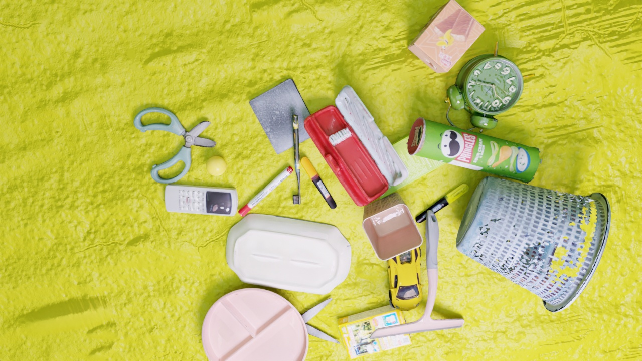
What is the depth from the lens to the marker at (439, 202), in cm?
91.8
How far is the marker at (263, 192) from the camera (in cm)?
93.5
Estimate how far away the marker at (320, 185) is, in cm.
92.5
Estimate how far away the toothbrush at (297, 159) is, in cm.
90.5
